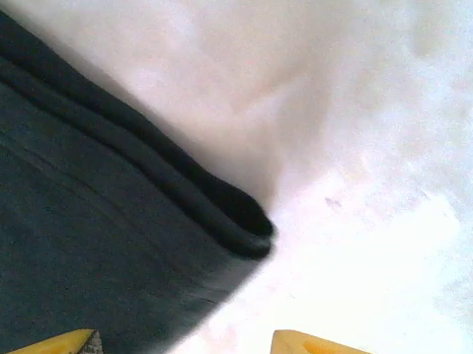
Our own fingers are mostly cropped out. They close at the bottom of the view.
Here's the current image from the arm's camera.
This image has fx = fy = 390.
The lateral move that lines the hand up with the folded hem @ (x=232, y=218) is 16 mm to the right.
The picture puts the folded hem @ (x=232, y=218) at a depth of 128 mm.
